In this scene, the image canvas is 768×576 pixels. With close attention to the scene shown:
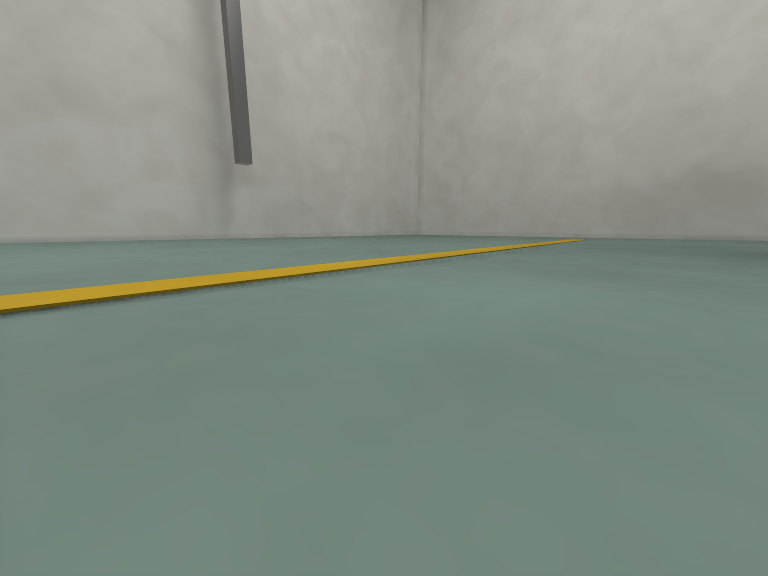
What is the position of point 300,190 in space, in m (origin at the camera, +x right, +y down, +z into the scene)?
(-0.860, -1.004, 3.065)

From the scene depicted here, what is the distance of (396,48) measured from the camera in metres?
3.757

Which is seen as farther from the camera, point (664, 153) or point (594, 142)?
point (594, 142)

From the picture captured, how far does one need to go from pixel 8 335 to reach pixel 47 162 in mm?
2493

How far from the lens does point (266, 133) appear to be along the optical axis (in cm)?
274.2

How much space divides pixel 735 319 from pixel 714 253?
1187 mm

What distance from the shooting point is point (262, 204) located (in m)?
2.803

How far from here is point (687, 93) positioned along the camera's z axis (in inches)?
97.42

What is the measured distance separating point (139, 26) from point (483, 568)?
3.190m

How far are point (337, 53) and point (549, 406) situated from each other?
3.990m

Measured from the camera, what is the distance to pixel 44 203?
183.5 cm

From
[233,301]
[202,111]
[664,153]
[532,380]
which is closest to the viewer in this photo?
[532,380]

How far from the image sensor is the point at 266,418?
137 millimetres

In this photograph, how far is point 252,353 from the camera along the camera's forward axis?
0.686 ft

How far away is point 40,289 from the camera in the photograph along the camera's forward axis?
0.427 meters

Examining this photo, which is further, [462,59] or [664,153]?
[462,59]

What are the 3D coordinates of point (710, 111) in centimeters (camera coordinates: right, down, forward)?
(263.5, -142.5, 240.3)

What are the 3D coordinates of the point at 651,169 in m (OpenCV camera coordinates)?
(2.414, -1.069, 2.687)

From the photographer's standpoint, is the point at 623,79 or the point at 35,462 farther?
the point at 623,79

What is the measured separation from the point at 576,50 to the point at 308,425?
13.668ft

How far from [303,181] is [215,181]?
0.848 m

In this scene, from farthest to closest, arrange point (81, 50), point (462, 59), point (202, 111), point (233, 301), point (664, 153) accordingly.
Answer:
point (462, 59), point (664, 153), point (202, 111), point (81, 50), point (233, 301)

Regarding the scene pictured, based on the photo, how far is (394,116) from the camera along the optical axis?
3.891m
